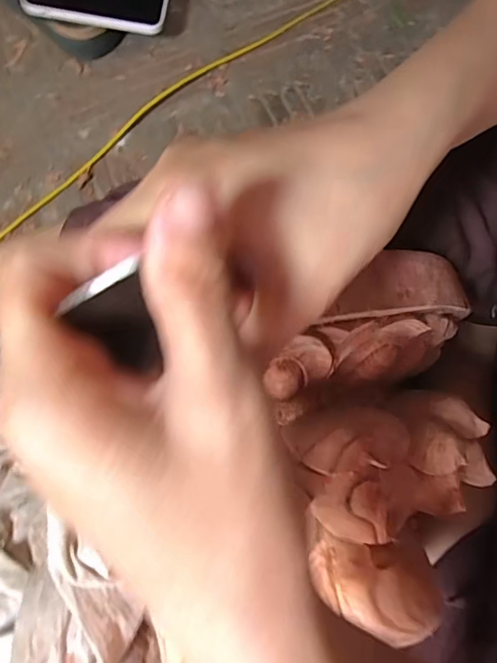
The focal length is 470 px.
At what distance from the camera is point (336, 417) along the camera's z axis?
227 millimetres

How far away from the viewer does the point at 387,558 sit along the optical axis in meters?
0.21

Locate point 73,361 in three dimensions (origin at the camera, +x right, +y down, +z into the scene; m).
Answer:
(-0.039, 0.006, 0.108)

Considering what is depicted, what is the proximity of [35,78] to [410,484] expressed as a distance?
57.1 centimetres

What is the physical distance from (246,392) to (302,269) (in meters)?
0.05

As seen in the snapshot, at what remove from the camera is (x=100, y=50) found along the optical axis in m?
0.51

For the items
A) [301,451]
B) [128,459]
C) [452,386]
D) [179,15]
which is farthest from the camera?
[179,15]

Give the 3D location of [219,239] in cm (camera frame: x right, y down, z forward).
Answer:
(-0.7, -2.2, 10.9)

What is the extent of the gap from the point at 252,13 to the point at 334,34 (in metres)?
0.10

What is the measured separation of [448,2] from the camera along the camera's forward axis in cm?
52.1

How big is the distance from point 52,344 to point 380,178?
10.3 centimetres

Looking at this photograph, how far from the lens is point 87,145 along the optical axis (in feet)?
1.67

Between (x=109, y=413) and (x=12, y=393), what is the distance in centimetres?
2.2

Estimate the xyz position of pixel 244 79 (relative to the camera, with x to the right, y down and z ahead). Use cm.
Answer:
(-0.5, -28.9, 51.1)

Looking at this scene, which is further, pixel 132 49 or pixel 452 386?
pixel 132 49

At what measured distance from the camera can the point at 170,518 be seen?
10.1 cm

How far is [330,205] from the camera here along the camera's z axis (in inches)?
5.39

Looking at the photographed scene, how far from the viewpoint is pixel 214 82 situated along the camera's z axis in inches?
20.13

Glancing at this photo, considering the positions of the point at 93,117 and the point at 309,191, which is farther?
the point at 93,117

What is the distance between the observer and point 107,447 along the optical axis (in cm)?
10.1

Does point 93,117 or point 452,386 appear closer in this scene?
point 452,386

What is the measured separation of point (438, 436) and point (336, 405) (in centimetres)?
4.9

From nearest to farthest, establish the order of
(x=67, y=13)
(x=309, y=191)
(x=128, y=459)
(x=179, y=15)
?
1. (x=128, y=459)
2. (x=309, y=191)
3. (x=67, y=13)
4. (x=179, y=15)
